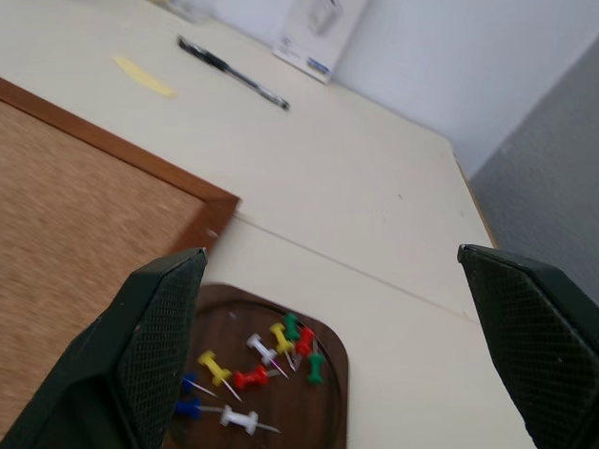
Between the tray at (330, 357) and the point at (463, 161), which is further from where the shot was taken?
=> The point at (463, 161).
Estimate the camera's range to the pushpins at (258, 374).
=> About 174mm.
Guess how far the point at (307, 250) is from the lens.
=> About 266mm.
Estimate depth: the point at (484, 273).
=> About 92mm.
